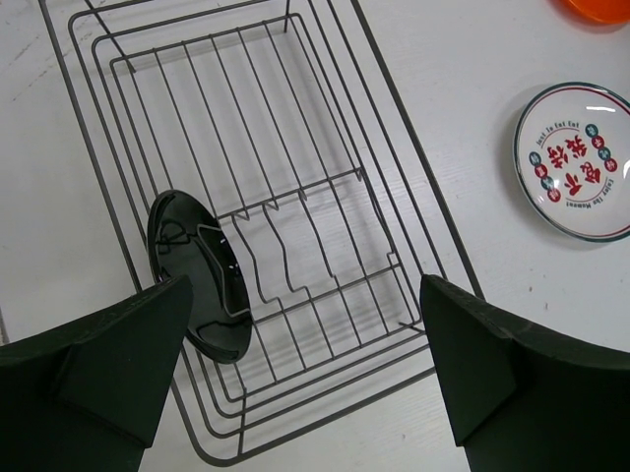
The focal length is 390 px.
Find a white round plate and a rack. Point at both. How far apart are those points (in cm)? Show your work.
White round plate: pixel (572, 140), depth ≈ 47.6 cm
Rack: pixel (243, 105), depth ≈ 42.2 cm
Offset across the image ≈ 40.0 cm
Depth offset = 47.6 - 42.2 = 5.4 cm
Distance = √(offset across the image² + depth offset²) = √(40.0² + 5.4²) = 40.4 cm
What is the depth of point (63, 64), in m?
0.391
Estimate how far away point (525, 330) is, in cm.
9.0
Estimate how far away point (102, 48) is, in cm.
40.6
